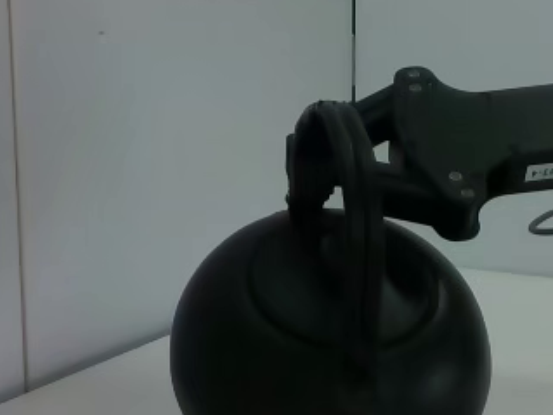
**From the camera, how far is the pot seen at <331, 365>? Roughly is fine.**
The depth is 368 mm.

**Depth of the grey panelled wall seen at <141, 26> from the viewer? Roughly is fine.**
Its depth is about 700 mm.

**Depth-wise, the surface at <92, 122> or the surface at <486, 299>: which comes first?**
I'd say the surface at <92, 122>.

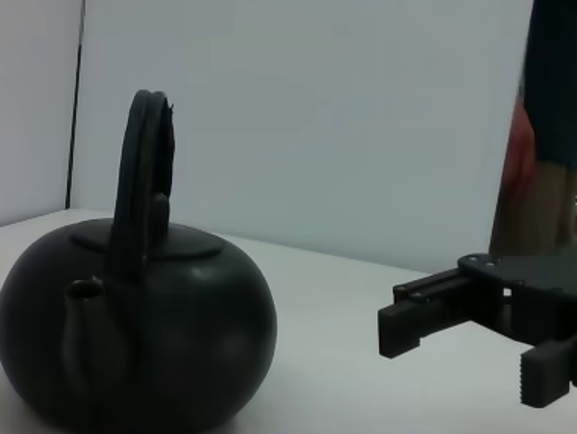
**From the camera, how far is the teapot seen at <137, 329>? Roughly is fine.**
The depth is 388 mm.

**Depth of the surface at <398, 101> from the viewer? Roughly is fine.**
Its depth is about 810 mm.

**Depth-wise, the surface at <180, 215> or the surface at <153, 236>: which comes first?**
I'd say the surface at <153, 236>.

